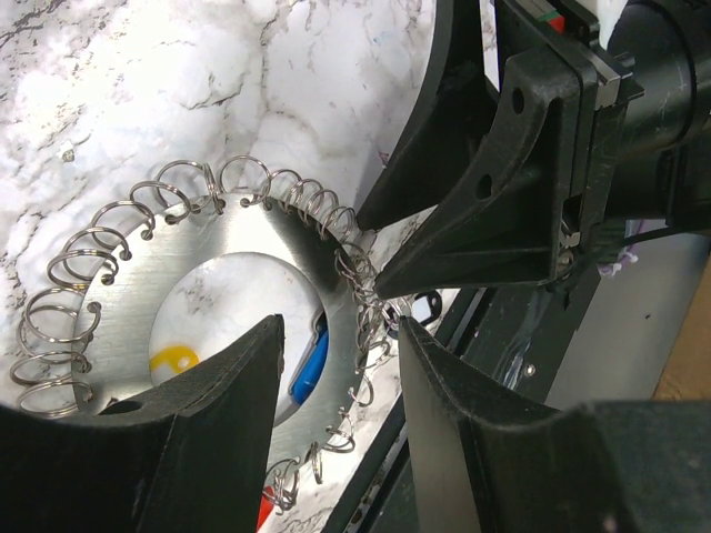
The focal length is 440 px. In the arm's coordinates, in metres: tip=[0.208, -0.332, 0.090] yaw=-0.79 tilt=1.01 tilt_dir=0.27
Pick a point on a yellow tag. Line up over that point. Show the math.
Yellow tag: pixel (179, 358)
Where the gripper would land: (249, 305)
Gap right in the image: about -0.033 m
Gap up in the image: about -0.021 m
Image right, in the arm's axes = (cos(yaw), sin(yaw)) = (cos(-0.79), sin(-0.79)) = (0.704, -0.710)
Image up, in the arm's axes = (-sin(yaw), cos(yaw)) = (0.710, 0.704)
Move = gap right * image right + gap up * image up = -0.033 * (0.704, -0.710) + (-0.021) * (0.710, 0.704) = (-0.038, 0.009) m
Goal = tip + move = (0.208, -0.332) + (-0.038, 0.009) = (0.170, -0.323) m
Length of the move = sqrt((-0.038)^2 + 0.009^2) = 0.039 m
Lined up to begin with (within 0.02 m)? 0.039 >= 0.02, so no
